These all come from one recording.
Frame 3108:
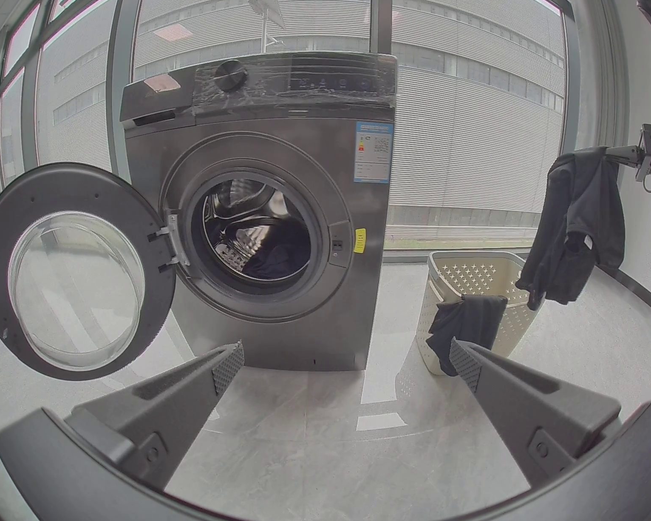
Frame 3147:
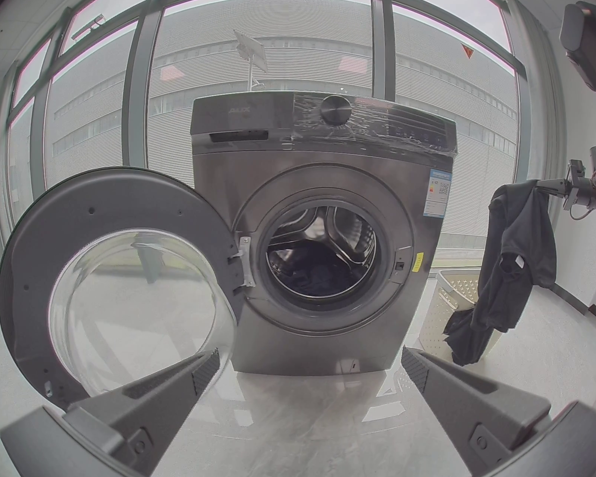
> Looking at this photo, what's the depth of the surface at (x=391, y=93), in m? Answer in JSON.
{"answer_m": 0.831}
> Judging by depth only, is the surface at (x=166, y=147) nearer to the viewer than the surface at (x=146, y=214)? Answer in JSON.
{"answer": false}
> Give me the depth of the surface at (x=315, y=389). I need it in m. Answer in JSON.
{"answer_m": 0.553}
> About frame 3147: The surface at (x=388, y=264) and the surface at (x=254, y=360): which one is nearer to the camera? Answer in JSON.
{"answer": "surface at (x=388, y=264)"}
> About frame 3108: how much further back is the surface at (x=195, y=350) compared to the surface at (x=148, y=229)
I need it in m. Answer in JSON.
{"answer_m": 0.286}
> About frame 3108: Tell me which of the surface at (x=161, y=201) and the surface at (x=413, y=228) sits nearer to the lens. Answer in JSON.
{"answer": "surface at (x=161, y=201)"}
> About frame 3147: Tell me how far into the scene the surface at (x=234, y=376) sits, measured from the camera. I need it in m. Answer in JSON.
{"answer_m": 0.589}
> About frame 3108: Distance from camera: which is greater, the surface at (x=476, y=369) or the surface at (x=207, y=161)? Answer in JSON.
{"answer": "surface at (x=207, y=161)"}
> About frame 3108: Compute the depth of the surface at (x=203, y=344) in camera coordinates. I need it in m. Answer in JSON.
{"answer_m": 0.654}
